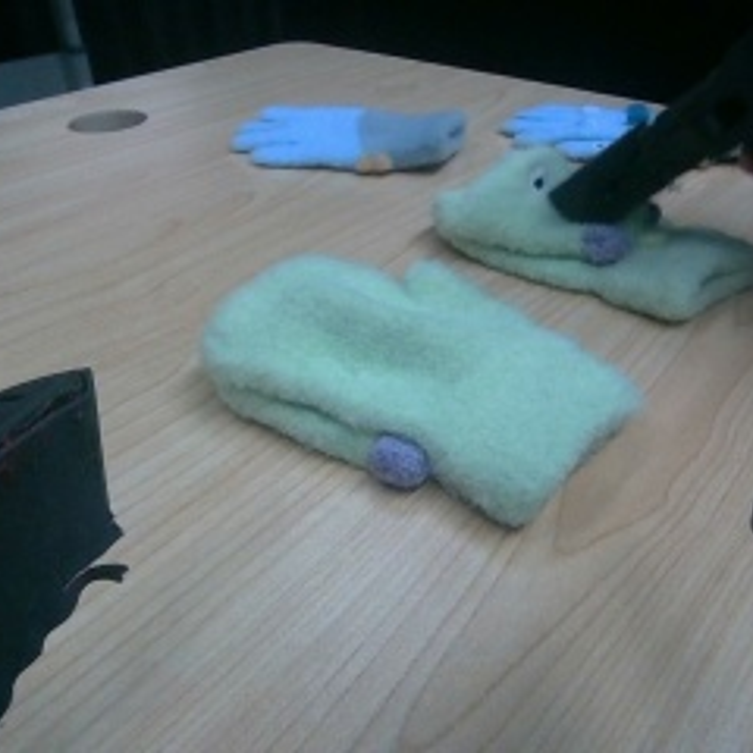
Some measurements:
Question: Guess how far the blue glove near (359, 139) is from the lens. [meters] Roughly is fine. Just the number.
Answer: 0.37

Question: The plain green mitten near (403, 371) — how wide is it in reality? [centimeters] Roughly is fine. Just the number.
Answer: 11

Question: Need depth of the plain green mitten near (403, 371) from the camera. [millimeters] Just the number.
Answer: 187

